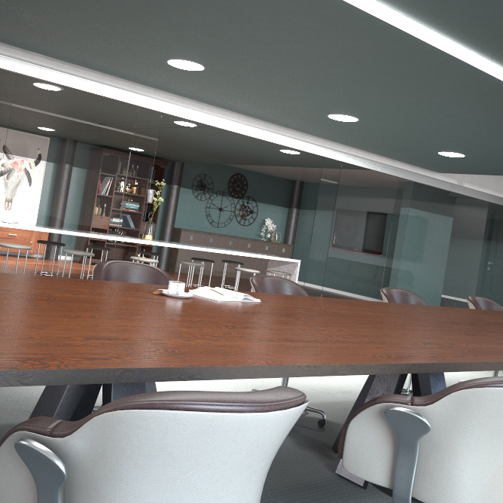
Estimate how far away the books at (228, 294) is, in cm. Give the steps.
Opposite edges: (192, 289), (260, 302)
Physical size ≈ 29.6 cm
Apparent size = √((260 − 192)² + (302 − 289)²) = 69 px
Focal length ≈ 670 px
Depth = focal length × physical size ÷ apparent size = 670 × 29.6 ÷ 69 = 287.4 cm
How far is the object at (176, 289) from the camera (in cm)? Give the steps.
Opposite edges: (159, 289), (192, 296)
Physical size ≈ 13.6 cm
Apparent size = √((192 − 159)² + (296 − 289)²) = 34 px
Depth = focal length × physical size ÷ apparent size = 670 × 13.6 ÷ 34 = 268.0 cm
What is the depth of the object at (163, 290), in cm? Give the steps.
Opposite edges: (148, 289), (178, 293)
Physical size ≈ 12.2 cm
Apparent size = √((178 − 148)² + (293 − 289)²) = 30 px
Depth = focal length × physical size ÷ apparent size = 670 × 12.2 ÷ 30 = 272.5 cm
